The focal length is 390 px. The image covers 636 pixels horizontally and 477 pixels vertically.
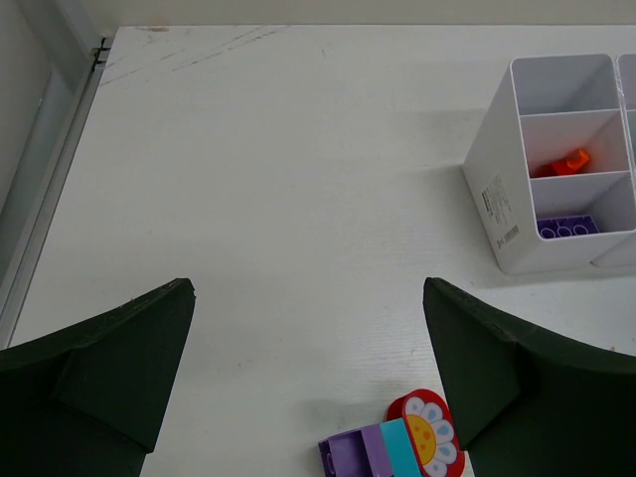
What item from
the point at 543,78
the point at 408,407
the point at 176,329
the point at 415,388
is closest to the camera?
the point at 176,329

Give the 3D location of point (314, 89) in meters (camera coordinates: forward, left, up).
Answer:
(0.498, 0.008, 0.198)

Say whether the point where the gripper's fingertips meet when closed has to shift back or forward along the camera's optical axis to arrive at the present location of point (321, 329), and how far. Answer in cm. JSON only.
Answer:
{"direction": "forward", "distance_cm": 19.8}

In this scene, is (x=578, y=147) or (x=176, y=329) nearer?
(x=176, y=329)

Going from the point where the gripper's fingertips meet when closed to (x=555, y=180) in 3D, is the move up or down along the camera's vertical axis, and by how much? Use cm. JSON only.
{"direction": "up", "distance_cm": 7.0}

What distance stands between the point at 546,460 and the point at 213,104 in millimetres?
493

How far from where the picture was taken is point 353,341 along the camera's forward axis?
342mm

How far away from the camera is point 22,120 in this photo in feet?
1.69

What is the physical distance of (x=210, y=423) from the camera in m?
0.31

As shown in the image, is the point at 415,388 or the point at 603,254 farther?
the point at 603,254

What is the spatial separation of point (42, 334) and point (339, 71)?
0.45 metres

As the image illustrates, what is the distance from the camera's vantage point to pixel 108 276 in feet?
1.20

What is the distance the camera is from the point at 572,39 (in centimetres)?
56.8

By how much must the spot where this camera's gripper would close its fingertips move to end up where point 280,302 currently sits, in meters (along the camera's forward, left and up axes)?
(0.209, 0.031, -0.038)

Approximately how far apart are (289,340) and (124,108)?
0.35 m

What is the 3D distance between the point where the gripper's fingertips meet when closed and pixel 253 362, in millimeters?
207

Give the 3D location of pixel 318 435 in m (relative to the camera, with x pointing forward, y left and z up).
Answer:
(0.305, 0.002, -0.151)

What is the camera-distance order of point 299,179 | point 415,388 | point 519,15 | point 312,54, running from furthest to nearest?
point 519,15 > point 312,54 > point 299,179 > point 415,388

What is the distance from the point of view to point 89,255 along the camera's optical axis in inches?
14.82

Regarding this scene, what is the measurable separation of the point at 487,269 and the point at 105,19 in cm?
60.3

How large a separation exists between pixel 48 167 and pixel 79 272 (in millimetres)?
203

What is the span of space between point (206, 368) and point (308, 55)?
42.6 centimetres

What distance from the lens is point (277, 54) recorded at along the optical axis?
1.743 ft

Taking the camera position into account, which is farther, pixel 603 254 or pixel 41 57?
pixel 41 57

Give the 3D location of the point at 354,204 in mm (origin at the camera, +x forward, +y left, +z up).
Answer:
(414, -35, 42)

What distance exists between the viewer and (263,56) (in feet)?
1.73

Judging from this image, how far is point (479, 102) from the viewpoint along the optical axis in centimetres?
49.5
